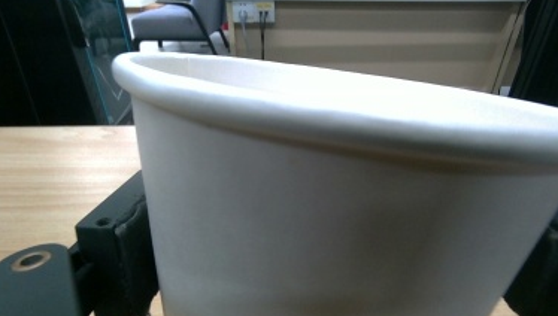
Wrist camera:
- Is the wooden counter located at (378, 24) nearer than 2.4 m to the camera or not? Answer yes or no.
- Yes.
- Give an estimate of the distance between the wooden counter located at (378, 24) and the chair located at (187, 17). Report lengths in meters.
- 2.06 m.
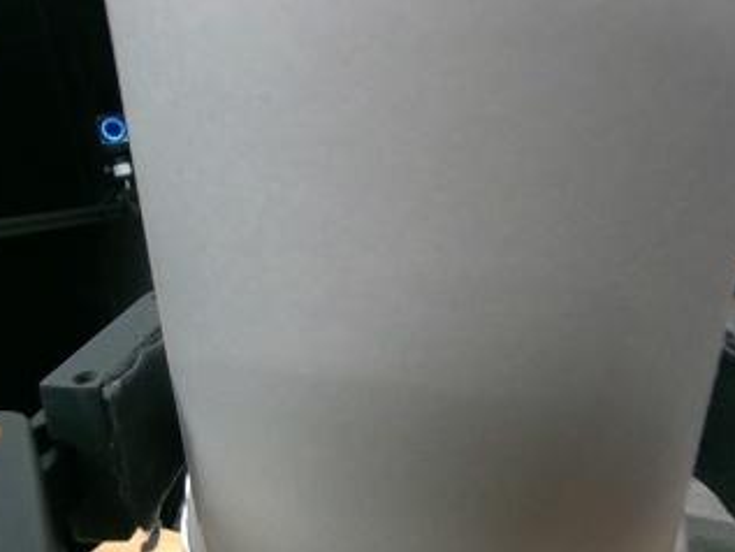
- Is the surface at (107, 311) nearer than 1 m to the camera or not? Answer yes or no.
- No.
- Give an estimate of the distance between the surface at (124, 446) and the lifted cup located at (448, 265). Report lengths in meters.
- 0.05 m.
